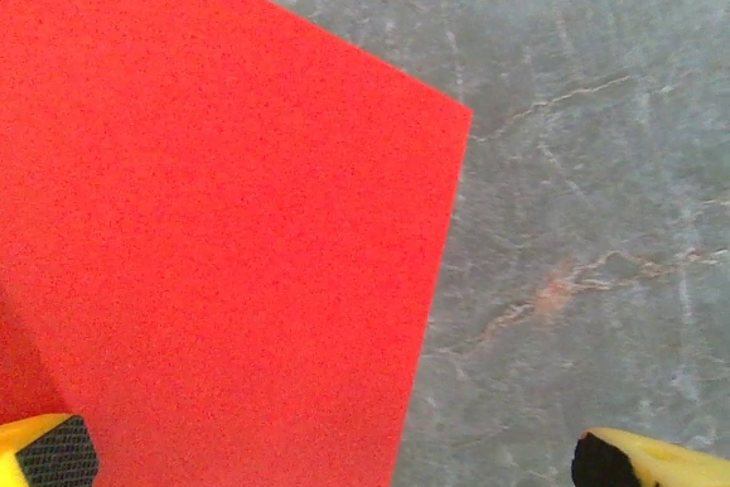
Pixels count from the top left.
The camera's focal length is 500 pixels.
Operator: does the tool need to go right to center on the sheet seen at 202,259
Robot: Nope.
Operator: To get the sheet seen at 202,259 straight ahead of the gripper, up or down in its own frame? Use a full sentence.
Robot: For pointing at the sheet seen at 202,259, the required vertical shift in the gripper frame is up.
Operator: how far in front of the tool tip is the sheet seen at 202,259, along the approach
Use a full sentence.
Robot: Only counting the approach direction, the sheet seen at 202,259 is forward of the fingertip plane by 2.4 centimeters.
